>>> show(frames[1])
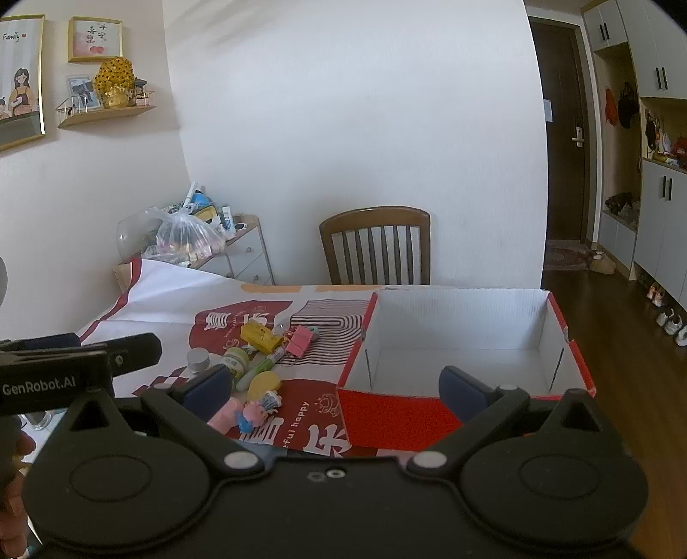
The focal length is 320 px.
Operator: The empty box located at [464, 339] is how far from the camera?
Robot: around 0.483 metres
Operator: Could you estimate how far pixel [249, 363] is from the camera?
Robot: around 0.552 metres
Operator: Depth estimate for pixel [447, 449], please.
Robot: around 0.059 metres
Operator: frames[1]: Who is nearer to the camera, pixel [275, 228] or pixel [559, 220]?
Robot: pixel [275, 228]
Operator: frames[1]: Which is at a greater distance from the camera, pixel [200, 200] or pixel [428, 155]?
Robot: pixel [200, 200]
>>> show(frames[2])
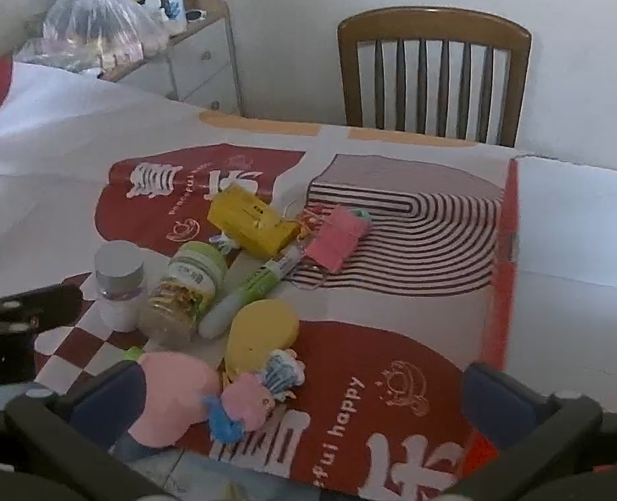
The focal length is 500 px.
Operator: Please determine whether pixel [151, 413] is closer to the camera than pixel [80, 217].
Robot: yes
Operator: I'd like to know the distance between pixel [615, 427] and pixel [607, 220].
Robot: around 0.324 metres
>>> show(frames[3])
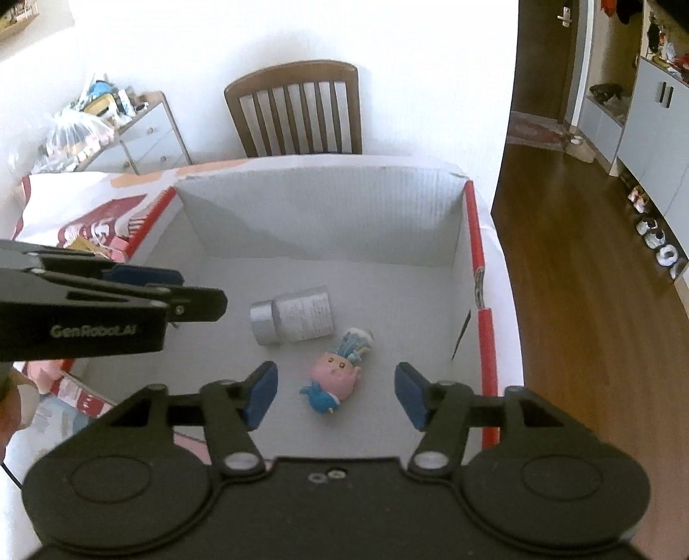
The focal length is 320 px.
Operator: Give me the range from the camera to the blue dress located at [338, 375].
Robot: around 0.226 metres
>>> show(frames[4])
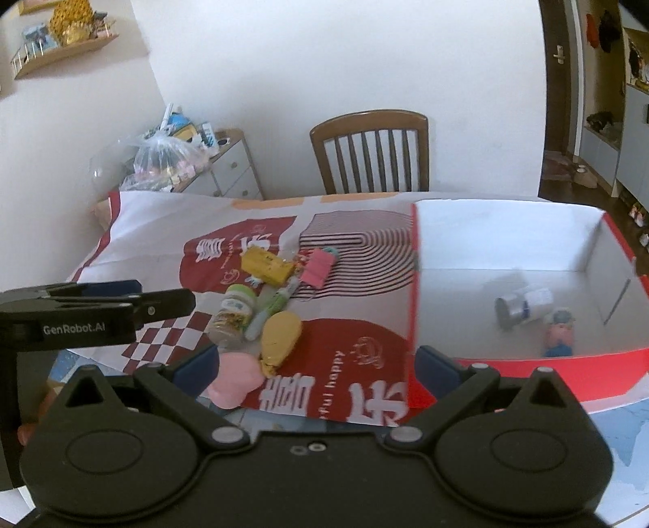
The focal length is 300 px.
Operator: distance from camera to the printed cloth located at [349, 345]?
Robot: around 0.341 metres
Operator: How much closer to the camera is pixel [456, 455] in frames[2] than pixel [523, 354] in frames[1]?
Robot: 0.162 metres
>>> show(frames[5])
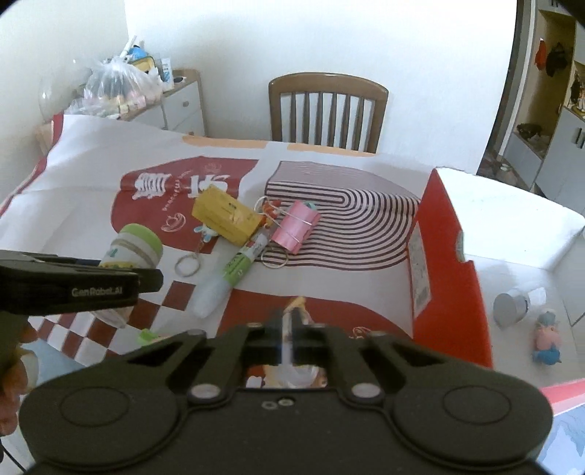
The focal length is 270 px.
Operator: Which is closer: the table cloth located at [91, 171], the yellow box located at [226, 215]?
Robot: the yellow box
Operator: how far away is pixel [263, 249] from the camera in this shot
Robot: around 0.299 metres
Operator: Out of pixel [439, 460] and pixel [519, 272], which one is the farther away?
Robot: pixel [519, 272]
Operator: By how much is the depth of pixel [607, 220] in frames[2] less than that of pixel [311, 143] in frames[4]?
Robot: 0.828 metres
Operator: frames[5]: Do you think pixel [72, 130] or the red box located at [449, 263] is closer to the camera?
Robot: the red box located at [449, 263]
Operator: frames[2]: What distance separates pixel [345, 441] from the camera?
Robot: around 0.294 metres
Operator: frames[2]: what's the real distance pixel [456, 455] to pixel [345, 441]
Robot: around 0.071 metres
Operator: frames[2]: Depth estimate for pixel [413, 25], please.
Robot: around 1.048 metres
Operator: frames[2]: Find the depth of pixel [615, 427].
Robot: around 0.075 metres
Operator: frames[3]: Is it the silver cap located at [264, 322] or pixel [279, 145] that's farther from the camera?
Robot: pixel [279, 145]
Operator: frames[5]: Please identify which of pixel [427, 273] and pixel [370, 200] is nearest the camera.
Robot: pixel [427, 273]
